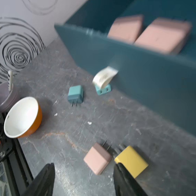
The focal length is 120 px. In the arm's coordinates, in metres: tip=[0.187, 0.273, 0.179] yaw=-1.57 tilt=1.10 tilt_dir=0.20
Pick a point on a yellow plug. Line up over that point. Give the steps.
Yellow plug: pixel (131, 161)
Spot straight below the gripper: (116, 179)
Offset right in the image: about 0.033 m
Offset up in the image: about 0.025 m
Image right, in the arm's axes = (cos(yaw), sin(yaw)) = (cos(-1.57), sin(-1.57)) = (0.001, -1.000)
Image up, in the arm's axes = (-sin(yaw), cos(yaw)) = (1.000, 0.001)
Move = offset right * image right + offset up * image up = 0.033 * (0.001, -1.000) + 0.025 * (1.000, 0.001) = (0.025, -0.033) m
New position = tip + move = (0.187, 0.273) + (0.025, -0.033) = (0.212, 0.240) m
Length of the move = sqrt(0.025^2 + (-0.033)^2) = 0.041 m
Lined up before the move (within 0.02 m)? 0.041 >= 0.02, so no
